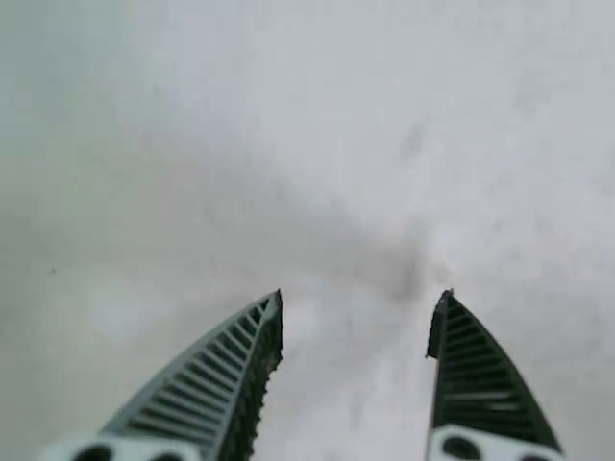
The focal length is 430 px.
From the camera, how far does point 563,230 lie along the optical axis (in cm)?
12.7

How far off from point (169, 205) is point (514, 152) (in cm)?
10.0

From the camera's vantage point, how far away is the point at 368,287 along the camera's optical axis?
0.433ft

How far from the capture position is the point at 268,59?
118 millimetres

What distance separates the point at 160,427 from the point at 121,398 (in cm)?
7.3

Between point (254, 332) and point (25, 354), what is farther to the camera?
point (25, 354)

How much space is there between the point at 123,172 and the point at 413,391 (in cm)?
11.1

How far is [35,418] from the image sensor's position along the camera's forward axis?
14.5 centimetres

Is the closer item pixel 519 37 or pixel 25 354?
pixel 519 37

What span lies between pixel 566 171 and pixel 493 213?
0.023 metres

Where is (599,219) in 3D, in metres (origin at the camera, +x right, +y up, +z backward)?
(0.084, 0.004, -0.126)

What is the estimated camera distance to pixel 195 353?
0.320 feet

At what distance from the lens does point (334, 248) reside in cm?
13.0

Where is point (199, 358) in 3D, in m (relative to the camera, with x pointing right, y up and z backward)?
(-0.024, -0.028, -0.096)

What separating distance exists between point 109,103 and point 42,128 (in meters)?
0.021

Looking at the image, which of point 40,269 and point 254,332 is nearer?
point 254,332

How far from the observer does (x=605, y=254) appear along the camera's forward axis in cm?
12.8

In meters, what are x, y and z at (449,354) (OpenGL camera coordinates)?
(0.032, -0.028, -0.099)

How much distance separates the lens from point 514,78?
0.387 feet

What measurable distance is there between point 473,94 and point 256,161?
0.206 ft

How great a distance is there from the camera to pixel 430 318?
0.133 metres
